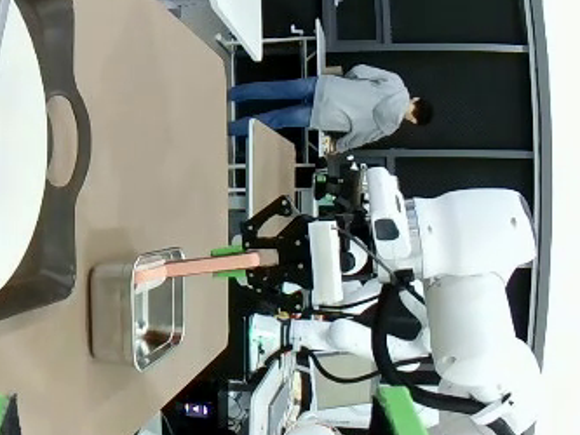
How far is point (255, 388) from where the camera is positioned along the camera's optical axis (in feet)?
7.342

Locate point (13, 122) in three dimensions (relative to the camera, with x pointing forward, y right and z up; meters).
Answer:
(0.462, -0.216, 0.077)

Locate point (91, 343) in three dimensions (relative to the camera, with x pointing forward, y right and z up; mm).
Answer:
(644, -210, -136)

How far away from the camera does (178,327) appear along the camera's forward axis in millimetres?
795

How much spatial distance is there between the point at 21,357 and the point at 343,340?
66.36 inches

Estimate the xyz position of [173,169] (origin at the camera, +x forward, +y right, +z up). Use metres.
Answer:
(0.930, -0.173, 0.072)

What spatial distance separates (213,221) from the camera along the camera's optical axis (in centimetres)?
116.7

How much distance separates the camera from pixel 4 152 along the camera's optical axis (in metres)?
0.451

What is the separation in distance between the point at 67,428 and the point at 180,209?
0.449 m

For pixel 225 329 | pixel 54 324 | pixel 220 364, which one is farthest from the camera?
pixel 220 364

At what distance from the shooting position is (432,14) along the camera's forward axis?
473.5cm

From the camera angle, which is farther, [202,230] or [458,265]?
[202,230]

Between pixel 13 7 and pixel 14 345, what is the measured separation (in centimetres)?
28.3

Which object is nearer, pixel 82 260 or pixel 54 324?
pixel 54 324

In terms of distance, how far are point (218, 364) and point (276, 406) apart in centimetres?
51.0

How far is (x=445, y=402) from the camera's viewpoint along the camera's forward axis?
70.5cm

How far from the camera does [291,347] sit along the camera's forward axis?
7.374 ft

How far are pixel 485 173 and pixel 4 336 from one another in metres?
4.597

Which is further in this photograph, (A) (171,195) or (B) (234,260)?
(A) (171,195)

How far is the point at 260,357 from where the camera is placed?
221.1 cm

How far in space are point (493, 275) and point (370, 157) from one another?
169.01 inches

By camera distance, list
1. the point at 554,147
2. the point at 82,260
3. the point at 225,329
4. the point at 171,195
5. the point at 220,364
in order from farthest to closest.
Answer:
the point at 554,147
the point at 220,364
the point at 225,329
the point at 171,195
the point at 82,260

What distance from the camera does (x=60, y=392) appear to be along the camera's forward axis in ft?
1.887
